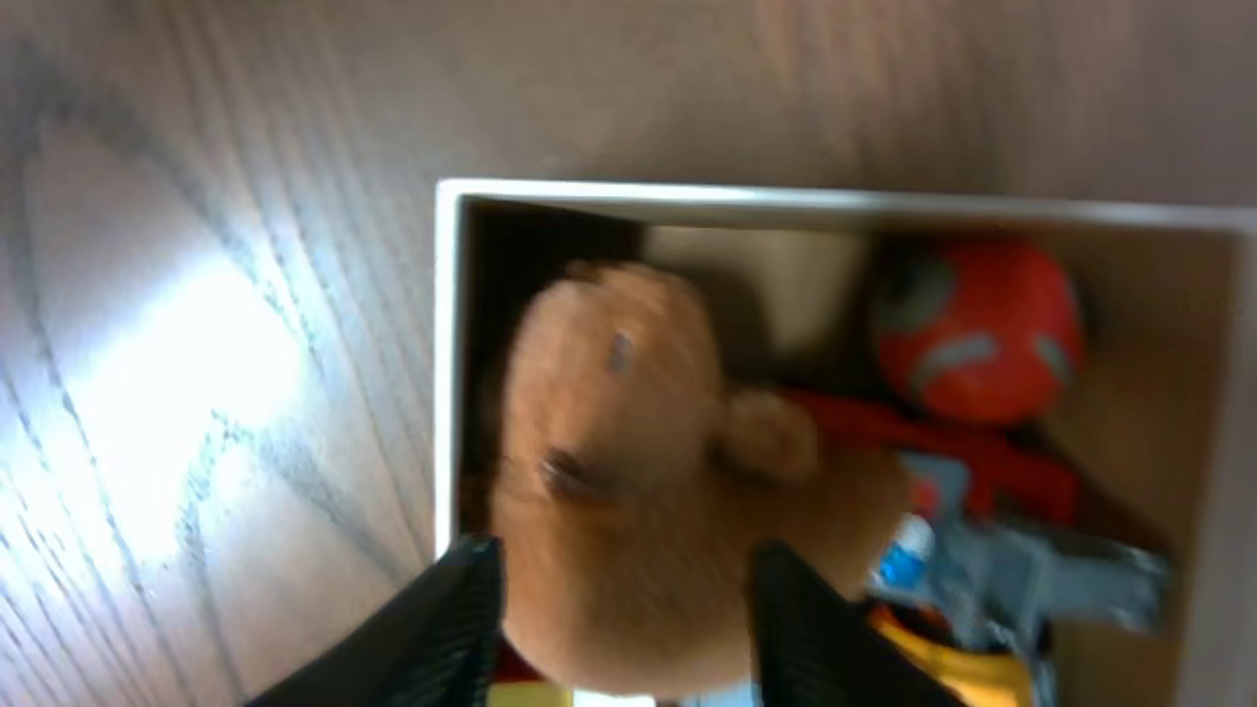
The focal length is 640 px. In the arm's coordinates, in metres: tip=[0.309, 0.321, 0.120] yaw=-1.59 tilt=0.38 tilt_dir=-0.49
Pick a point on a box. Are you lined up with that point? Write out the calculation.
Box: at (1149, 423)
Spot straight below the gripper: (596, 518)
Gap right in the picture: about 0.149 m
Gap up in the picture: about 0.010 m
Picture right, in the arm's axes = (cos(yaw), sin(yaw)) = (cos(-1.59), sin(-1.59)) = (-0.019, -1.000)
Picture up, in the arm's axes = (-sin(yaw), cos(yaw)) = (1.000, -0.019)
Move = gap right * picture right + gap up * picture up = 0.149 * (-0.019, -1.000) + 0.010 * (1.000, -0.019) = (0.007, -0.149) m
New position = tip + move = (0.309, 0.321) + (0.007, -0.149) = (0.316, 0.172) m
Distance to move = sqrt(0.007^2 + (-0.149)^2) = 0.149 m
Lined up (within 0.02 m)? 0.149 >= 0.02, so no
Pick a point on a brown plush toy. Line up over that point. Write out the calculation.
Brown plush toy: at (664, 468)
Spot straight below the gripper: (596, 518)
Gap right in the picture: about 0.015 m
Gap up in the picture: about 0.008 m
Picture right, in the arm's axes = (cos(yaw), sin(yaw)) = (cos(-1.59), sin(-1.59)) = (-0.019, -1.000)
Picture up, in the arm's axes = (-sin(yaw), cos(yaw)) = (1.000, -0.019)
Move = gap right * picture right + gap up * picture up = 0.015 * (-0.019, -1.000) + 0.008 * (1.000, -0.019) = (0.008, -0.015) m
New position = tip + move = (0.309, 0.321) + (0.008, -0.015) = (0.317, 0.306) m
Distance to move = sqrt(0.008^2 + (-0.015)^2) = 0.017 m
Lined up before the move (within 0.02 m)? 0.017 < 0.02, so yes
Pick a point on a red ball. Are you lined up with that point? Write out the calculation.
Red ball: at (975, 315)
Spot straight below the gripper: (596, 518)
Gap right in the picture: about 0.109 m
Gap up in the picture: about 0.037 m
Picture right, in the arm's axes = (cos(yaw), sin(yaw)) = (cos(-1.59), sin(-1.59)) = (-0.019, -1.000)
Picture up, in the arm's axes = (-sin(yaw), cos(yaw)) = (1.000, -0.019)
Move = gap right * picture right + gap up * picture up = 0.109 * (-0.019, -1.000) + 0.037 * (1.000, -0.019) = (0.035, -0.110) m
New position = tip + move = (0.309, 0.321) + (0.035, -0.110) = (0.344, 0.211) m
Distance to move = sqrt(0.035^2 + (-0.110)^2) = 0.115 m
Lined up (within 0.02 m)? 0.115 >= 0.02, so no
